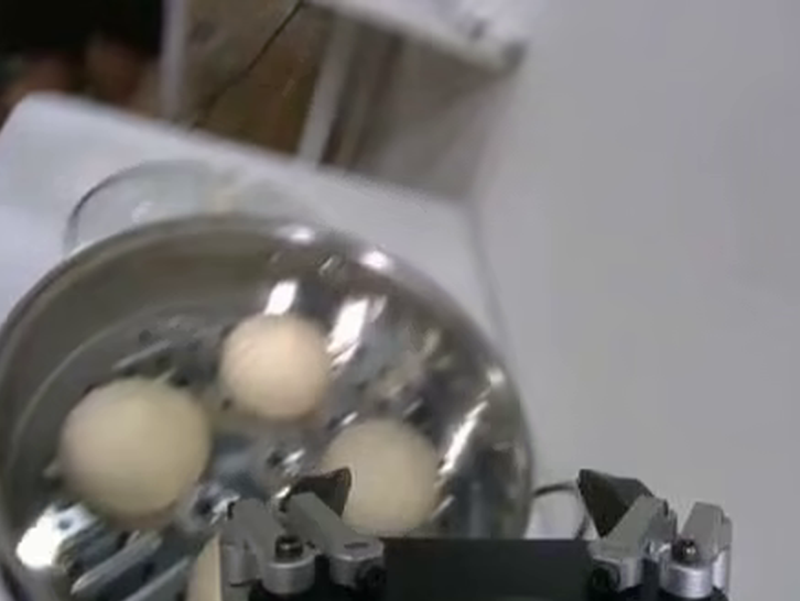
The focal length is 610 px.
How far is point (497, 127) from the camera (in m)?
0.928
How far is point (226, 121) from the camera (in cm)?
213.1
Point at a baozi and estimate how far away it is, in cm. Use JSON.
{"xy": [136, 446], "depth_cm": 31.8}
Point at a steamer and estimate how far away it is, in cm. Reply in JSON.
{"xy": [22, 378], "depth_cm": 32.1}
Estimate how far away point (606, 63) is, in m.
0.679
